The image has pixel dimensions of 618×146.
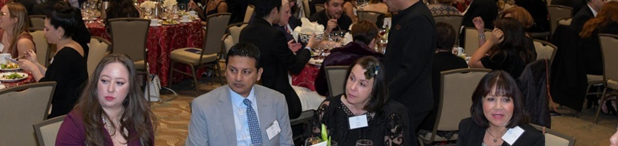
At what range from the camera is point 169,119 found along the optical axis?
280 inches

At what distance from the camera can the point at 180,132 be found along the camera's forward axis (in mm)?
6672

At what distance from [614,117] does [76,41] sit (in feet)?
15.1

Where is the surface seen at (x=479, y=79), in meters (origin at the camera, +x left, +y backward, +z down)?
(-1.01, -5.11, 0.04)

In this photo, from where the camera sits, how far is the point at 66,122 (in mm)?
3284

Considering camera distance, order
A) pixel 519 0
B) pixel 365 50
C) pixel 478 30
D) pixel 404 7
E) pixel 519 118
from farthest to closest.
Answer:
pixel 519 0, pixel 478 30, pixel 365 50, pixel 404 7, pixel 519 118

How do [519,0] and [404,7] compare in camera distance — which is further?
[519,0]

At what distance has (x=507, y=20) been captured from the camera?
5.82 meters

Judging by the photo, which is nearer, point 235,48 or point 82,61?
point 235,48

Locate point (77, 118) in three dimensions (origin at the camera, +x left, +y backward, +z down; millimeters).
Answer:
(886, -3277, 175)

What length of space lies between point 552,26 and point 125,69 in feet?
25.8

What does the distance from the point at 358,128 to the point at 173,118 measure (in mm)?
3436

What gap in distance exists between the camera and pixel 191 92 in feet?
27.0

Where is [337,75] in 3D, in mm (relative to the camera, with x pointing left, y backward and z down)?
(-176, -5302, 18)

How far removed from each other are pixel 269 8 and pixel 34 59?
1530mm

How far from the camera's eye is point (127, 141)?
11.1 ft

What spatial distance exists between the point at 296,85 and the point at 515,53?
154 cm

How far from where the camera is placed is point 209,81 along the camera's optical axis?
28.9 ft

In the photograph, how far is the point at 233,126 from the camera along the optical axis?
378 cm

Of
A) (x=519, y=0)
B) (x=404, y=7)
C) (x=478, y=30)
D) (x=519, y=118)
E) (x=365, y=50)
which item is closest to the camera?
(x=519, y=118)

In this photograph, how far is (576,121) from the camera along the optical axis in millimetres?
7348

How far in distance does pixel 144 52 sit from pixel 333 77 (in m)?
2.75

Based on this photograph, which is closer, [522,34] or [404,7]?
[404,7]
